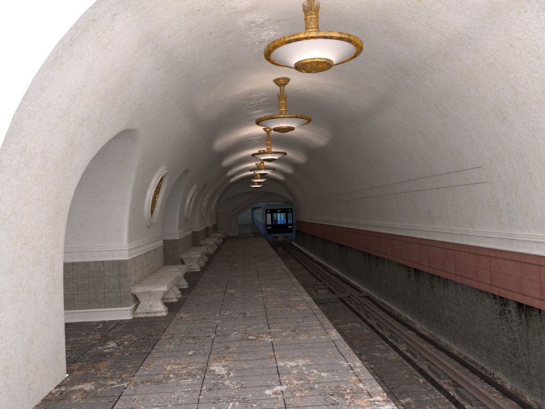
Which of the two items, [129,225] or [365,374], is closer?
[365,374]

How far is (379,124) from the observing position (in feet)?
30.5

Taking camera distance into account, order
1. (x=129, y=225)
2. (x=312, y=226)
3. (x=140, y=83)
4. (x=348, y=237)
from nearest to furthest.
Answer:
(x=140, y=83)
(x=129, y=225)
(x=348, y=237)
(x=312, y=226)

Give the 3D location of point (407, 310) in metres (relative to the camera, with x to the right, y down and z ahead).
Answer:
(3.19, 2.51, 11.14)

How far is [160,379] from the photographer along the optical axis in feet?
15.7

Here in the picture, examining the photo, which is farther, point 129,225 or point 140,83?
point 129,225

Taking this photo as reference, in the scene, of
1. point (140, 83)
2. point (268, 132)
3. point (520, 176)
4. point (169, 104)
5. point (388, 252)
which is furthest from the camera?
point (268, 132)

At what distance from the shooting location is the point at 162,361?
538 centimetres

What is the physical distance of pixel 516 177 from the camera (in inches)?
240

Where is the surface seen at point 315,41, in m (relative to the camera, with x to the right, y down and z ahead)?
(0.40, -1.52, 4.41)

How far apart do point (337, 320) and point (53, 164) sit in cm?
891

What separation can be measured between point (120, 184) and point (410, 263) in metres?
6.46

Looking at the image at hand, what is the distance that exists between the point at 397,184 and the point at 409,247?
1.44 metres

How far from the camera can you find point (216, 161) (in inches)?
628

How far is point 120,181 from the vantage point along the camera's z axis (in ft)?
24.8

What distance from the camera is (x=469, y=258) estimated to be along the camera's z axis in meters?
7.73

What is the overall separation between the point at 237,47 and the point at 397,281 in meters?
7.69

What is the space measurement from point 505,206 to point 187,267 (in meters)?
6.70

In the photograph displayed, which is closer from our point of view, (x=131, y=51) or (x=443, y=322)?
(x=131, y=51)

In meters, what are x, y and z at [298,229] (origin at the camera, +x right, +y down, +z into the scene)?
(1.79, 1.72, 32.06)

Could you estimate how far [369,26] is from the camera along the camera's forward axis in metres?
5.85

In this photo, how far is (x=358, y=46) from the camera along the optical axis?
462cm

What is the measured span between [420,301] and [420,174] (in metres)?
2.95
